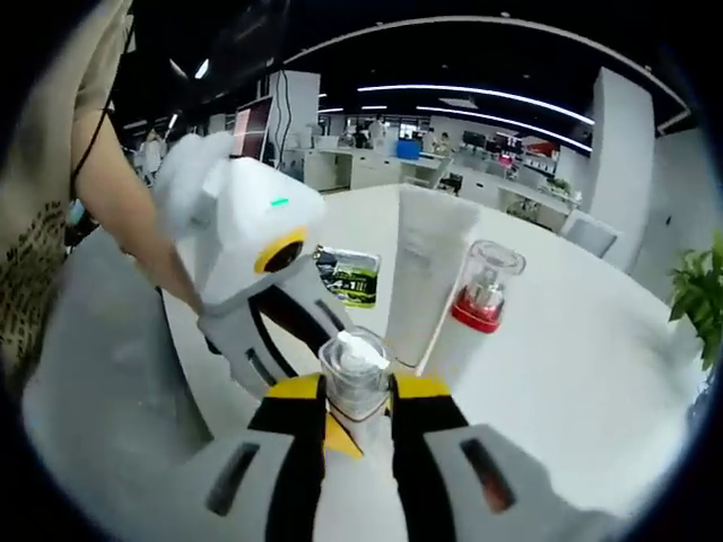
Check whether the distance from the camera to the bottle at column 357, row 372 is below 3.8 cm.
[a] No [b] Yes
[a] No
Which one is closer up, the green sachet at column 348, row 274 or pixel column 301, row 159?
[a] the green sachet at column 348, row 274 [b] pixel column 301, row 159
[a] the green sachet at column 348, row 274
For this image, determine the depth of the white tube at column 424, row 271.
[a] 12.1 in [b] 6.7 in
[b] 6.7 in
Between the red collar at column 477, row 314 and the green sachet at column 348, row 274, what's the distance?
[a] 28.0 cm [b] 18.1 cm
[a] 28.0 cm
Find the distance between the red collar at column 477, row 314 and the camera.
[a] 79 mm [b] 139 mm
[b] 139 mm
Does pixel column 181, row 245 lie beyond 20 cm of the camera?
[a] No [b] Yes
[a] No
